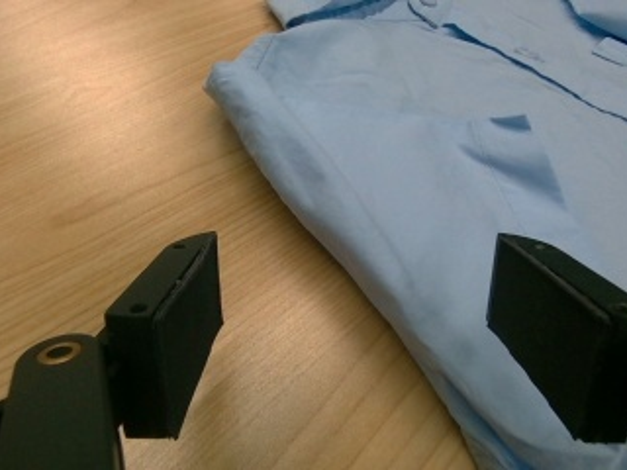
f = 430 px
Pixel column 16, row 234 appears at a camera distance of 13.8 cm.
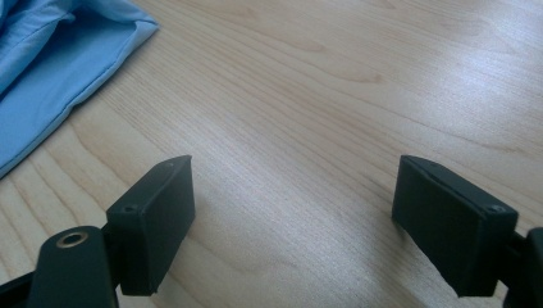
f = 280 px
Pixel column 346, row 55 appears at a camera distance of 14.3 cm.
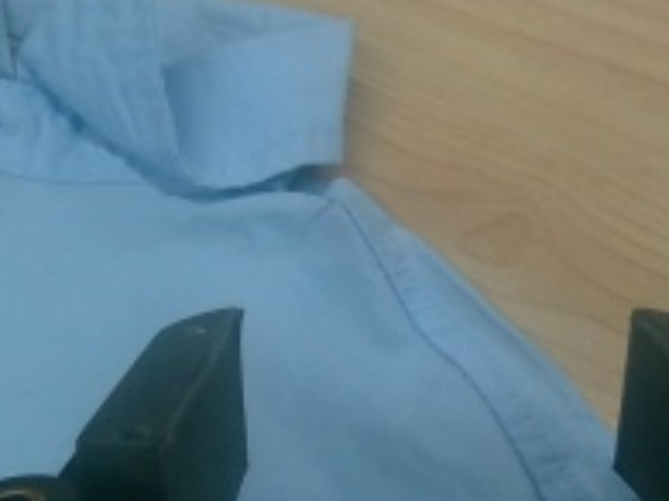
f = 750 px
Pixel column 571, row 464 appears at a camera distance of 12.1 cm.
